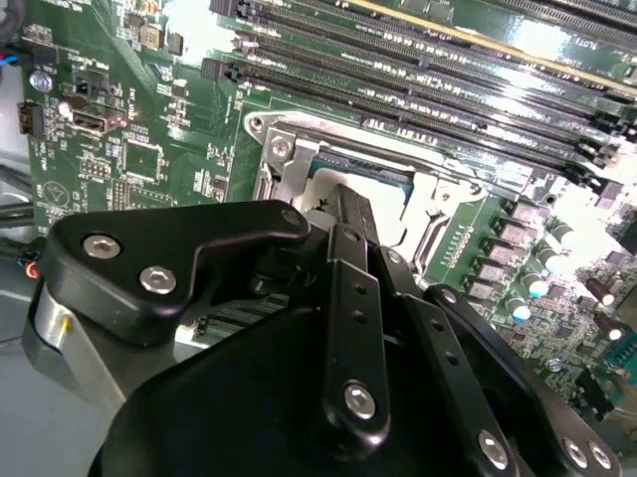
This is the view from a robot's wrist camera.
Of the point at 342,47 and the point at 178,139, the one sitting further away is the point at 178,139.
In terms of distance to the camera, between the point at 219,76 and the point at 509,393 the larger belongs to the point at 219,76.
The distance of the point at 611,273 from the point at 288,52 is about 17.3cm.
